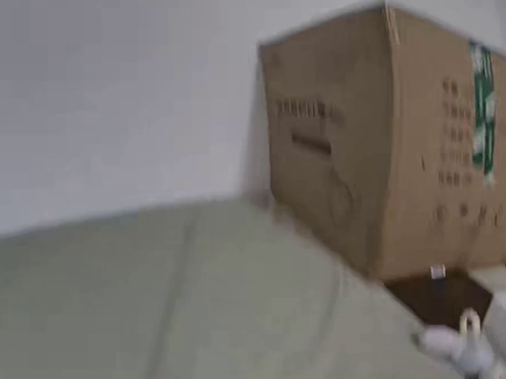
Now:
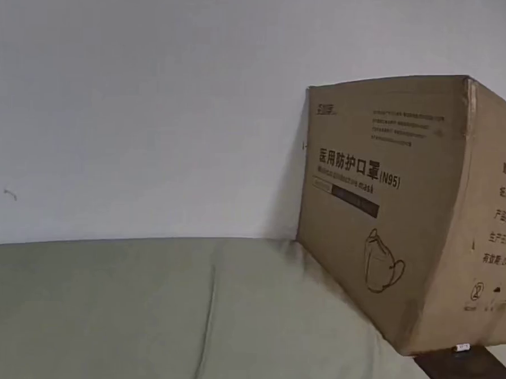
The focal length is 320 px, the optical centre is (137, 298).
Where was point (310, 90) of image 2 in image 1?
[260, 47]
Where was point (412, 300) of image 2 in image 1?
[372, 227]
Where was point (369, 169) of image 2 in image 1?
[318, 110]
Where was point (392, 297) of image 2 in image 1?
[355, 228]
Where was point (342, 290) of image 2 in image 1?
[313, 230]
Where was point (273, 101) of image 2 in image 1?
[226, 63]
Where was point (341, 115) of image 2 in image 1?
[287, 64]
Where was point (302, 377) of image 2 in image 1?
[263, 309]
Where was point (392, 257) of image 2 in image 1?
[349, 190]
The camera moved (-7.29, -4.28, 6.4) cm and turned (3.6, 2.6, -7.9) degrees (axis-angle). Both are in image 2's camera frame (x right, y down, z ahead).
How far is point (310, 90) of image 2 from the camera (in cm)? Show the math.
Same point in image 1: (260, 47)
Lens distortion: too large to triangulate
Estimated depth ≈ 74.0 cm
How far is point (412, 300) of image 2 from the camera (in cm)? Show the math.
Same point in image 1: (372, 227)
Lens distortion: too large to triangulate
Estimated depth ≈ 43.8 cm
